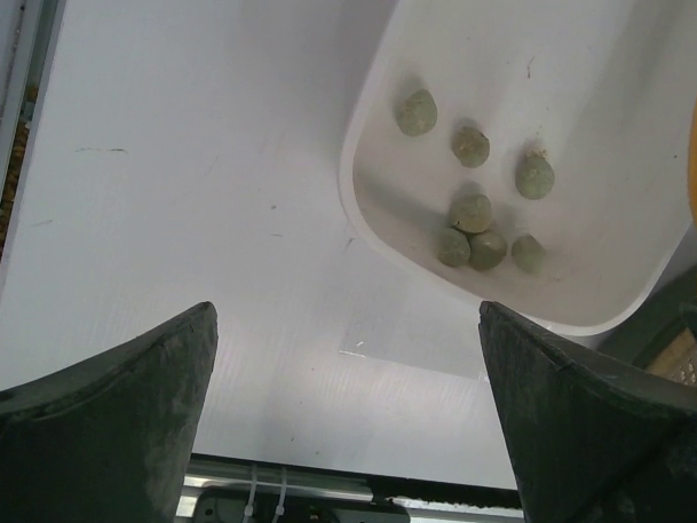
**Work out which of the spot at <98, 161> and the spot at <609, 343> is closer to the camera.
A) the spot at <98, 161> B) the spot at <609, 343>**
A

**Taking depth into account, what's the distance between the spot at <0, 363> and the spot at <609, 343>?
A) 19.7 centimetres B) 32.3 centimetres C) 12.0 centimetres D) 52.9 centimetres**
D

**Let me know the depth of the spot at <275, 104>.
A) 8.1 centimetres B) 16.1 centimetres C) 32.0 centimetres D) 4.1 centimetres**
C

**How far is the spot at <564, 321> from where the picture was taken?
A) 8.1 centimetres B) 16.6 centimetres C) 4.0 centimetres D) 34.0 centimetres**
D

**Checking: how far is the spot at <0, 363> from my camera right now?
A) 7.4 centimetres B) 31.8 centimetres C) 19.6 centimetres D) 12.1 centimetres**
B

